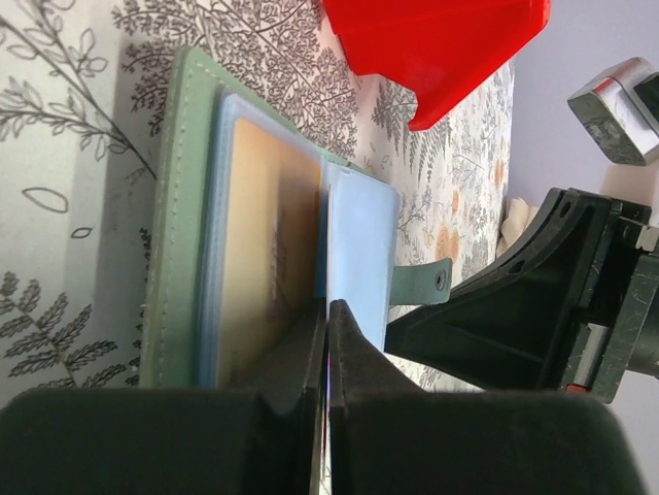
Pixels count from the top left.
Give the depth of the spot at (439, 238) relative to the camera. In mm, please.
about 337 mm
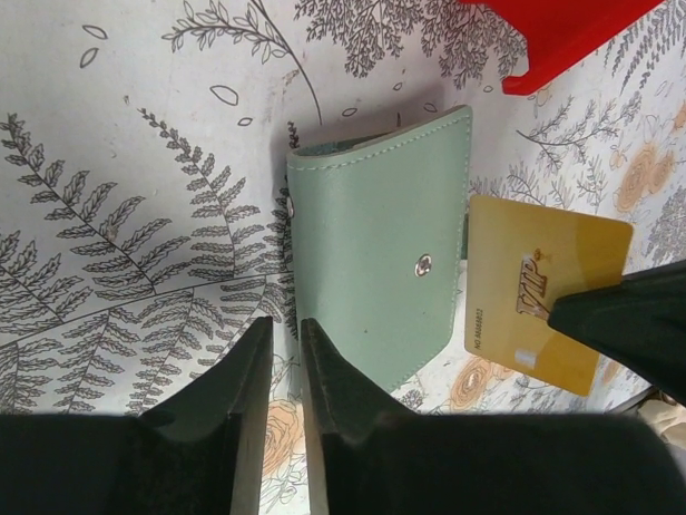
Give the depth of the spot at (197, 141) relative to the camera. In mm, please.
about 121 mm
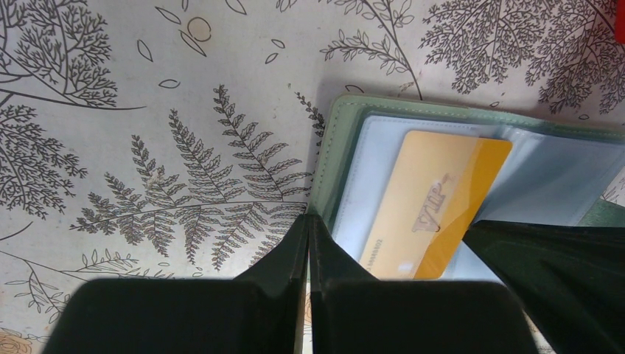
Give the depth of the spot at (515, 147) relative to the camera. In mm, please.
about 143 mm
